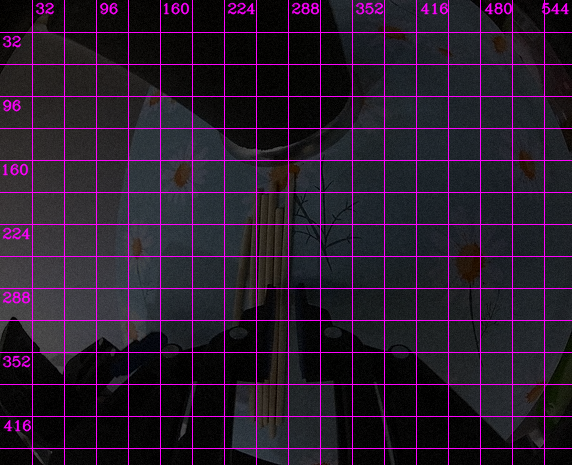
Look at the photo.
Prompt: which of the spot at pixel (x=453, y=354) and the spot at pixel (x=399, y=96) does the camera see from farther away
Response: The spot at pixel (x=399, y=96).

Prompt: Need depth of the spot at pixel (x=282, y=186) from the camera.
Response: 14.5 centimeters.

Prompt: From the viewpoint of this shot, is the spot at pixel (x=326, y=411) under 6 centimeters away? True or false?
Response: False.

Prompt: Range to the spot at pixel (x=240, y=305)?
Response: 15.0 centimeters.

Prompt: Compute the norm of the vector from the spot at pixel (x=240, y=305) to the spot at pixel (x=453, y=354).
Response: 15.4 centimeters.

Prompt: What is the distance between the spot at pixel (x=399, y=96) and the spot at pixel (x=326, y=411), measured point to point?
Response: 23.4 centimeters.

